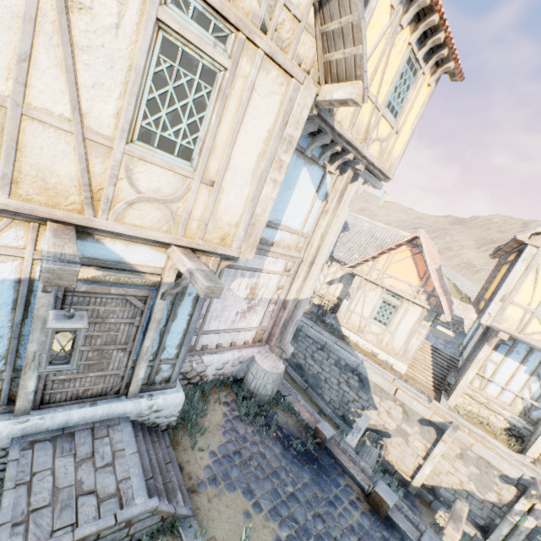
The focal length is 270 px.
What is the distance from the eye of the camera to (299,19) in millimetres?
3912

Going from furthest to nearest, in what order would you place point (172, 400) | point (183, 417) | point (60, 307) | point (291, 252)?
point (291, 252), point (183, 417), point (172, 400), point (60, 307)

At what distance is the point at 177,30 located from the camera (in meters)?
3.03

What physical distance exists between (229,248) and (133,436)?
3.50 metres

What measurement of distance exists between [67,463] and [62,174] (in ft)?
12.8

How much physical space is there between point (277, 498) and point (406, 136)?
9155 mm

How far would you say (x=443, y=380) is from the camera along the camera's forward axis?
12.8 metres

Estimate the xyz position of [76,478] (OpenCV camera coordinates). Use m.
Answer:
(-2.63, 2.83, 3.67)

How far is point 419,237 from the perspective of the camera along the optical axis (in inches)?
462

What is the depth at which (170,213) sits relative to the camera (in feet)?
12.6

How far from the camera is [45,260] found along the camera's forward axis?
7.38ft

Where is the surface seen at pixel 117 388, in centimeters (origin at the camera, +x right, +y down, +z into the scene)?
(-266, 205, 471)

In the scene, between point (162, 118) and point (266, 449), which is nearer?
point (162, 118)

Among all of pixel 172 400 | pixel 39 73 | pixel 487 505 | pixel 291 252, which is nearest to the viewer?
pixel 39 73

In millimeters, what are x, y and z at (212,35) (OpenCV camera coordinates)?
(-697, -2832, 3254)

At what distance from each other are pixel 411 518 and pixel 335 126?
852cm

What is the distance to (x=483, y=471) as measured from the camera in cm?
970

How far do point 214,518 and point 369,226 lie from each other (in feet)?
55.9

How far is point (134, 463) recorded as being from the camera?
13.5ft

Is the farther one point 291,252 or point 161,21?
point 291,252

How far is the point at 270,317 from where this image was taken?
809 centimetres

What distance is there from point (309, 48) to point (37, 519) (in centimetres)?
726

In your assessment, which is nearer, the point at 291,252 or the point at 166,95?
the point at 166,95
